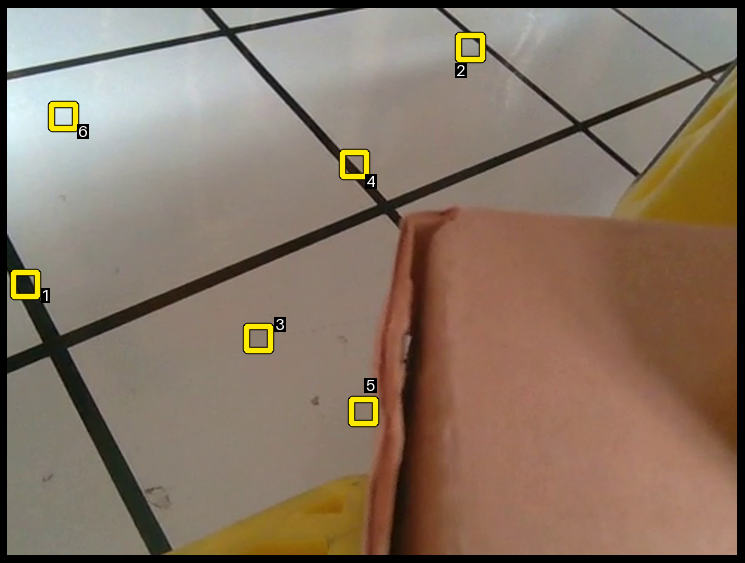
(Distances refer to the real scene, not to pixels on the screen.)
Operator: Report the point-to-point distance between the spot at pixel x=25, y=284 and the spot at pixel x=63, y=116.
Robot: The Euclidean distance from the spot at pixel x=25, y=284 to the spot at pixel x=63, y=116 measures 6.3 centimeters.
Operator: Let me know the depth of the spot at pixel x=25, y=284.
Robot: From the viewpoint of this photo, the spot at pixel x=25, y=284 is 14.4 centimeters away.
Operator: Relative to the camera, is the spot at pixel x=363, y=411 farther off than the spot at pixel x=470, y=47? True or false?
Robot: false
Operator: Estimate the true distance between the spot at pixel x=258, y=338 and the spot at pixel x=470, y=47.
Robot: As the crow flies, the spot at pixel x=258, y=338 to the spot at pixel x=470, y=47 is 17.0 centimeters.
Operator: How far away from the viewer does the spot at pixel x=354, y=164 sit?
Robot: The estimated depth of the spot at pixel x=354, y=164 from the camera is 19.4 centimeters.
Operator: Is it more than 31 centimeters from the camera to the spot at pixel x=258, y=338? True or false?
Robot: false
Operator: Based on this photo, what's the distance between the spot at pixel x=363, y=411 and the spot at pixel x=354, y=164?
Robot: In the real scene, the spot at pixel x=363, y=411 and the spot at pixel x=354, y=164 are separated by 8.7 centimeters, point to point.
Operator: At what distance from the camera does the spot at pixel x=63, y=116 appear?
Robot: Judging by eye, the spot at pixel x=63, y=116 is 18.1 centimeters from the camera.
